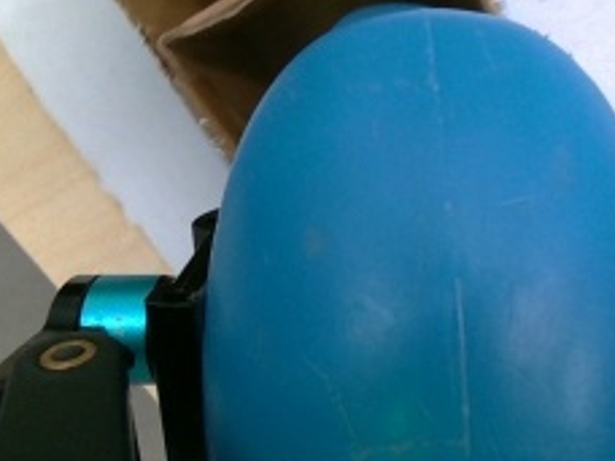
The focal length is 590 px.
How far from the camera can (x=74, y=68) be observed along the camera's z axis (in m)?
0.361

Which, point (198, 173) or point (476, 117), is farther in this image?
point (198, 173)

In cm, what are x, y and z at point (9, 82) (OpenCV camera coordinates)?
(-17.7, -8.9, 36.8)

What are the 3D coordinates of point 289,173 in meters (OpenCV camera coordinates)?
(-0.002, -0.007, 0.075)

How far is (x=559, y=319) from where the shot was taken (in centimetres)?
6.4

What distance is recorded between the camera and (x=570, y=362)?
0.062 m

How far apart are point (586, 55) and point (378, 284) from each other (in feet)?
1.067

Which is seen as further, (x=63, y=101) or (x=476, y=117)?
(x=63, y=101)

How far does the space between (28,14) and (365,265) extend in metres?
0.355

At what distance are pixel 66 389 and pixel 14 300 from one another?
1214 millimetres

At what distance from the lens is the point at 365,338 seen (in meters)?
0.064

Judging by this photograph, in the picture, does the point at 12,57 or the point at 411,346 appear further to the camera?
the point at 12,57

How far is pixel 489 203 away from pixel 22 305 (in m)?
1.237

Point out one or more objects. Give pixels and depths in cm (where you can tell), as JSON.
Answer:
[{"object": "bottle", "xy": [430, 303], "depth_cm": 6.4}, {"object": "box", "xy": [254, 4]}]

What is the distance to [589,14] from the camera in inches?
12.68

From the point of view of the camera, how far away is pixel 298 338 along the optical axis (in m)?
0.067

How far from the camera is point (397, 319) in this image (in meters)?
0.064

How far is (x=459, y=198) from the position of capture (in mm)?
68
